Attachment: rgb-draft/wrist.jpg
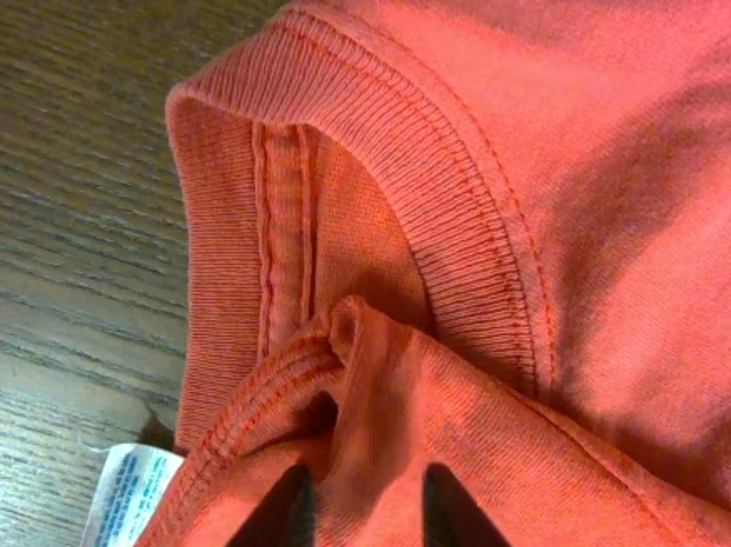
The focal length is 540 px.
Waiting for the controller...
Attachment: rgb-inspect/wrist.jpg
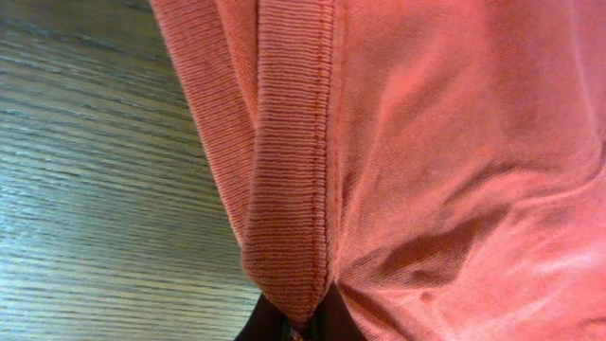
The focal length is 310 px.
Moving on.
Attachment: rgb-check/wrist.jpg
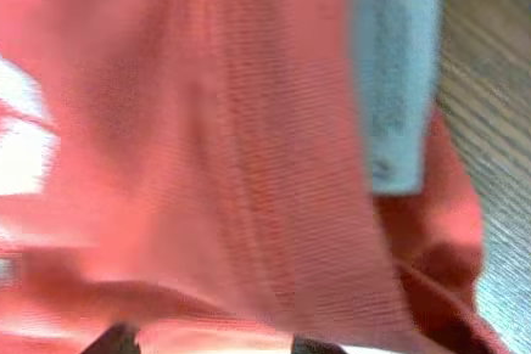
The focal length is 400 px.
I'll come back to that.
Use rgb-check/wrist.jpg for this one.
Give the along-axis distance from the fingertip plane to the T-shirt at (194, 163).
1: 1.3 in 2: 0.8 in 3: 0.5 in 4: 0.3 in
1
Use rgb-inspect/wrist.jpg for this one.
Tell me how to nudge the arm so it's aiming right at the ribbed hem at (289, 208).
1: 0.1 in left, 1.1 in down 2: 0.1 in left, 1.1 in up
2
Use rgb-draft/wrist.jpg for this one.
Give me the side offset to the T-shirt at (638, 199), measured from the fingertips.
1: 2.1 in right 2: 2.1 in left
1
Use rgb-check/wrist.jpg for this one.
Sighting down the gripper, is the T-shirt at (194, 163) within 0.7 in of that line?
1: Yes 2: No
2
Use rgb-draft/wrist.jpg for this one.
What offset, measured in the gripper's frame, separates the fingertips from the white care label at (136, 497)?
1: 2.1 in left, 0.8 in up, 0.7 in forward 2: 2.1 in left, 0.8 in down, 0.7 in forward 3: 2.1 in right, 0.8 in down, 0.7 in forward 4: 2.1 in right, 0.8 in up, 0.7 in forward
2
